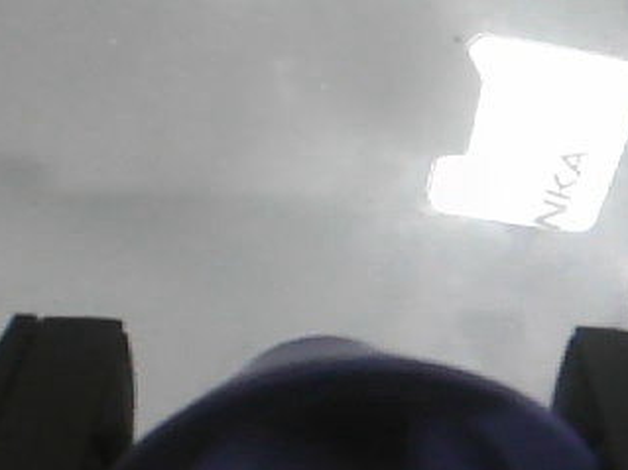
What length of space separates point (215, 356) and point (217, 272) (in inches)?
0.70

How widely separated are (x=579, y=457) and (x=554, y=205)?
3.43 inches

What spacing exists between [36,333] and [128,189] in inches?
2.48

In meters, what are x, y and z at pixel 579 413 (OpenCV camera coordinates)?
(0.028, 0.019, 0.103)

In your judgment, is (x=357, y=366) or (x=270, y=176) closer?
(x=357, y=366)

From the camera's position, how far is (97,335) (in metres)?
0.105

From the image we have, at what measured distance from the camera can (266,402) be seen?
0.303 feet

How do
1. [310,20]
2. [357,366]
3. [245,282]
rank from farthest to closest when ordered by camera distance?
[245,282] → [310,20] → [357,366]

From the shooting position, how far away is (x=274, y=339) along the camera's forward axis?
0.181m

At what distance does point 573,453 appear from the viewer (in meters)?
0.093

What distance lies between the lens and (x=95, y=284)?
172mm

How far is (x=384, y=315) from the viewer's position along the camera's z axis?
0.597ft

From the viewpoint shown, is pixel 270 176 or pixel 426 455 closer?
pixel 426 455

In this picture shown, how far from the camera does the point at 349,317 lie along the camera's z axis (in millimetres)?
181

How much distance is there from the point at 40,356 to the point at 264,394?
0.082 ft

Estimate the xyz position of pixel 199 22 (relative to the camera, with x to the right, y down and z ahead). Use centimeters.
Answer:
(-1.8, -3.4, 15.1)

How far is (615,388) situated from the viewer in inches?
3.94

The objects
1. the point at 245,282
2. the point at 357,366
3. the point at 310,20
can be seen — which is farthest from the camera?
the point at 245,282

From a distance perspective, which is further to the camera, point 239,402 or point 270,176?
point 270,176

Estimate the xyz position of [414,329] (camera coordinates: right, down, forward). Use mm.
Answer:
(19, 18, 184)

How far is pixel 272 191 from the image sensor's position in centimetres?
16.8

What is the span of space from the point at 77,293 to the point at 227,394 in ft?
0.285
